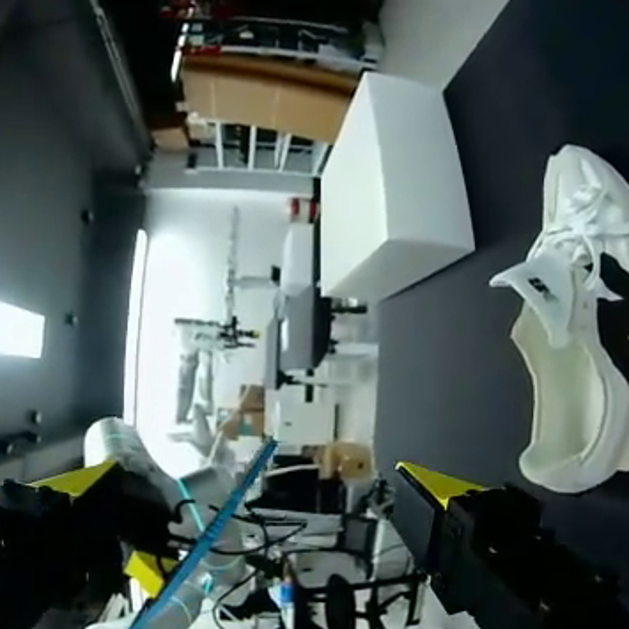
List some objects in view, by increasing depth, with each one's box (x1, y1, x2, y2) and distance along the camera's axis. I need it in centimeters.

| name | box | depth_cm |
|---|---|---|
| white box | [321, 73, 475, 303] | 44.2 |
| brown cardboard box | [314, 441, 374, 480] | 277.9 |
| white box | [268, 388, 337, 447] | 373.9 |
| brown cardboard box | [220, 411, 264, 441] | 427.5 |
| brown cardboard box | [239, 384, 266, 413] | 436.2 |
| brown cardboard box | [152, 128, 191, 151] | 444.3 |

